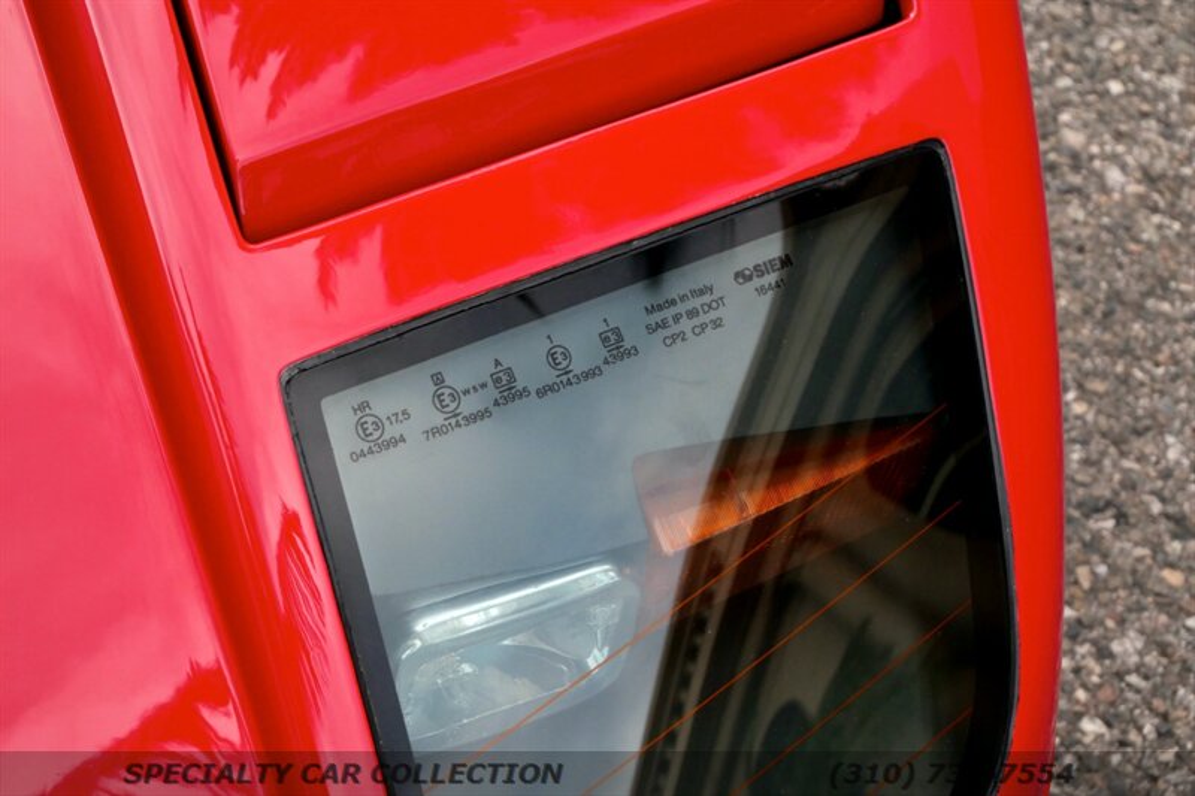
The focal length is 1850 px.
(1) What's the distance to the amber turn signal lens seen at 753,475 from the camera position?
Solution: 68.0 cm
